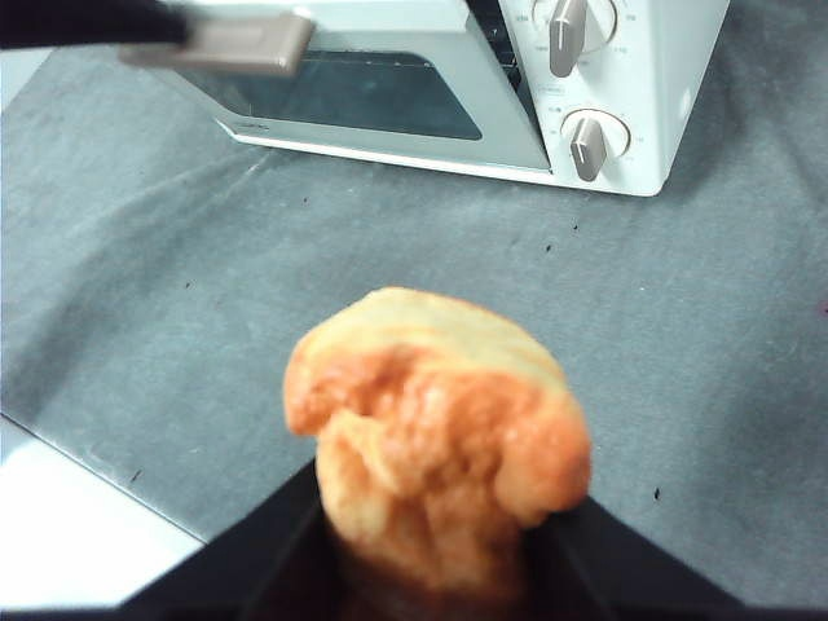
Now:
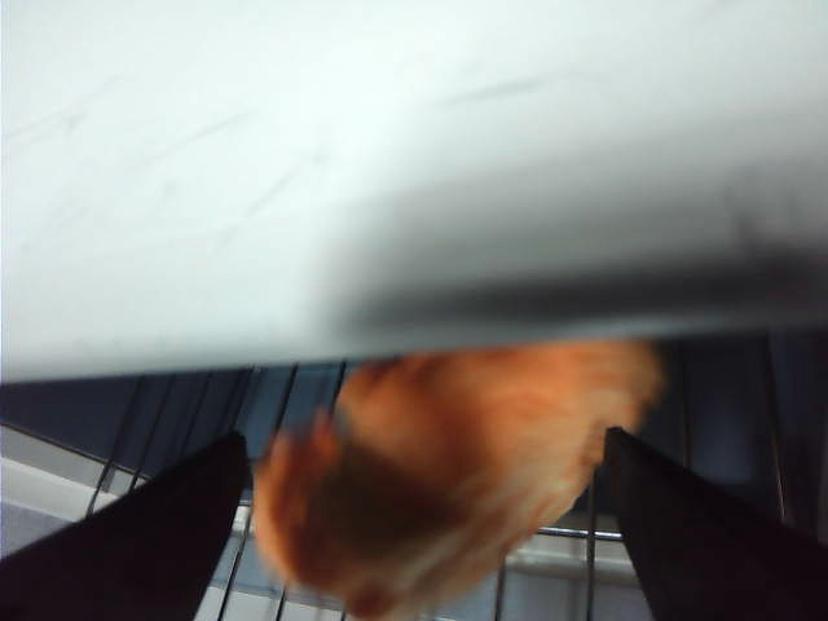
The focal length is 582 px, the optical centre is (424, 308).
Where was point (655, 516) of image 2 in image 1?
on the gripper
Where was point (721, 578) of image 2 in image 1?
on the gripper
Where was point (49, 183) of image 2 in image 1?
out of view
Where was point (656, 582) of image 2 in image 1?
on the gripper
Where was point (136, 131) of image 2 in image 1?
out of view
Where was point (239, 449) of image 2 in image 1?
on the gripper
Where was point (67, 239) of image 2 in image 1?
out of view
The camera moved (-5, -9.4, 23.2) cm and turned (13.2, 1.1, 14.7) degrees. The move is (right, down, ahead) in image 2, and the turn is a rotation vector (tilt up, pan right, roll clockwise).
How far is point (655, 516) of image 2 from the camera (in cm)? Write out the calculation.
In image 1: it moves with the camera, so can't triangulate
Depth ≈ 9.8 cm
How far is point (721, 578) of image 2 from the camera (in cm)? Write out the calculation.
In image 1: it moves with the camera, so can't triangulate
Depth ≈ 8.2 cm
